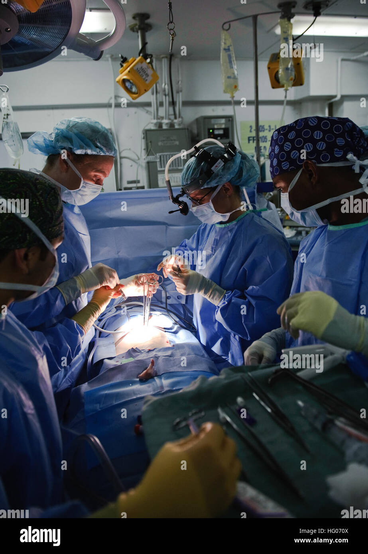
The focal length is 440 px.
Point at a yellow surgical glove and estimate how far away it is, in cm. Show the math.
Pixel: (184, 480)
Edge pixels: (91, 516), (235, 450)
Size in the image = sqrt((235 - 91)^2 + (516 - 450)^2) = 158 px
True size: about 23.0 cm
Depth = focal length * true size / size in the image = 440 * 23.0 / 158 = 64.1 cm
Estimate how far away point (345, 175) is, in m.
1.043
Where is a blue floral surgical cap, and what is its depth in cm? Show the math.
Pixel: (74, 138)
Edge pixels: (28, 139), (112, 137)
Size in the image = sqrt((112 - 28)^2 + (139 - 137)^2) = 84 px
True size: about 25.0 cm
Depth = focal length * true size / size in the image = 440 * 25.0 / 84 = 131.0 cm
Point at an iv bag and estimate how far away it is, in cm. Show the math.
Pixel: (286, 59)
Edge pixels: (285, 18), (286, 89)
Size in the image = sqrt((286 - 285)^2 + (89 - 18)^2) = 71 px
True size: about 28.6 cm
Depth = focal length * true size / size in the image = 440 * 28.6 / 71 = 177.2 cm
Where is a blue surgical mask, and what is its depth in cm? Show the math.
Pixel: (77, 193)
Edge pixels: (29, 170), (95, 197)
Size in the image = sqrt((95 - 29)^2 + (197 - 170)^2) = 71 px
True size: about 21.6 cm
Depth = focal length * true size / size in the image = 440 * 21.6 / 71 = 133.9 cm
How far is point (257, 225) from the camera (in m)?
1.367
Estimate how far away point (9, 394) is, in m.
0.810
